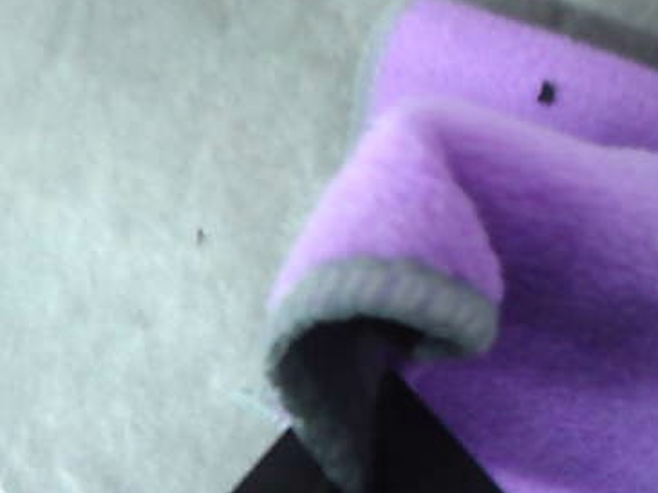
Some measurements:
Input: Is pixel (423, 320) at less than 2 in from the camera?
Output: no
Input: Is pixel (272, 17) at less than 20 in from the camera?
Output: yes
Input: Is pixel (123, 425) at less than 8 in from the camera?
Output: no
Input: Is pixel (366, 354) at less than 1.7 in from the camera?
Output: no
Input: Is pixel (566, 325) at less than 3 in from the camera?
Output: no
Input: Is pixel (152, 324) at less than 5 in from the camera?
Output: no
